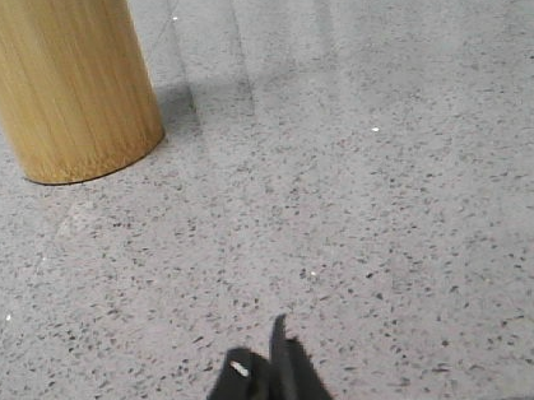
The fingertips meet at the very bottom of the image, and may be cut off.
Query: Approach-axis distance from fingertips to the bamboo cylinder at pixel (x=36, y=0), please. Report lengths in cm.
Result: 19.0 cm
Query: Could you work out how far sideways the hand must move to line up with the bamboo cylinder at pixel (x=36, y=0) in cm?
Result: left 9.8 cm
